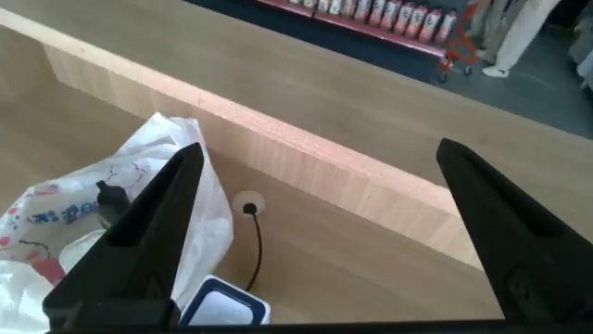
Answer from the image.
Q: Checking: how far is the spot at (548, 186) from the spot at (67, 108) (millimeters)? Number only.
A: 886
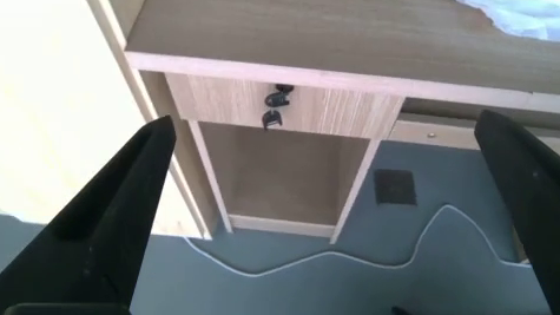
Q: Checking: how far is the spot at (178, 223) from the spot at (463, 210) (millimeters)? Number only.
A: 807
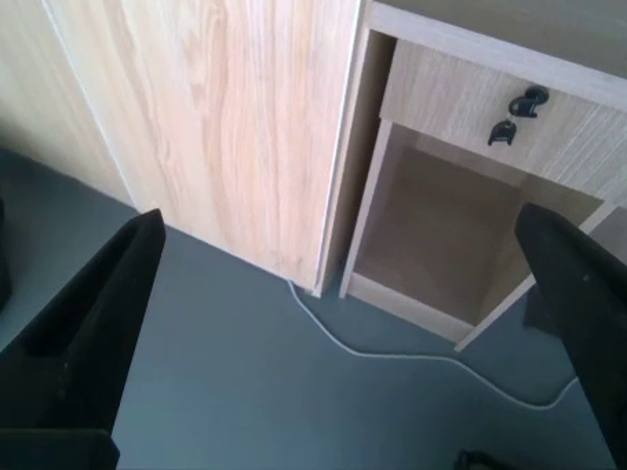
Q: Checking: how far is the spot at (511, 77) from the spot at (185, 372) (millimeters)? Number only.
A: 825
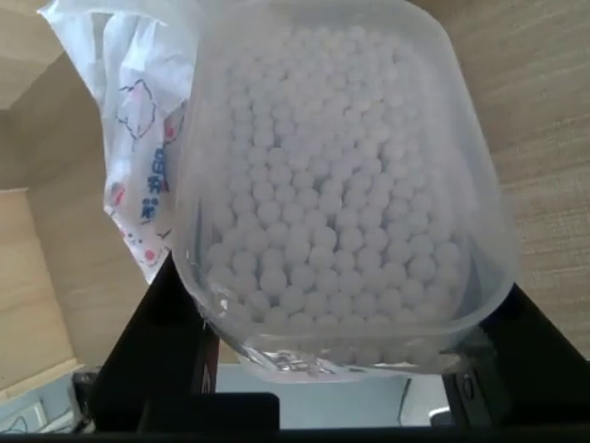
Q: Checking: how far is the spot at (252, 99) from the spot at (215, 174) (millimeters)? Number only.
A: 23
